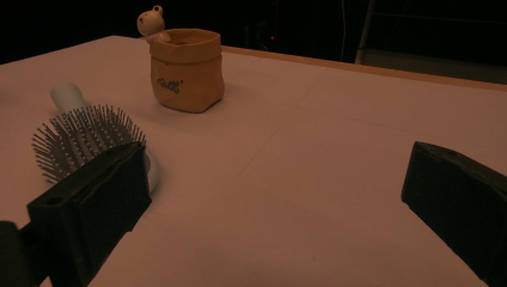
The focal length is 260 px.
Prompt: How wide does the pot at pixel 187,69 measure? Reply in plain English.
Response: The pot at pixel 187,69 has a width of 78 mm.

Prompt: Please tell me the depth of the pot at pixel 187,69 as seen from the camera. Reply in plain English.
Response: The range from the camera to the pot at pixel 187,69 is 265 mm.

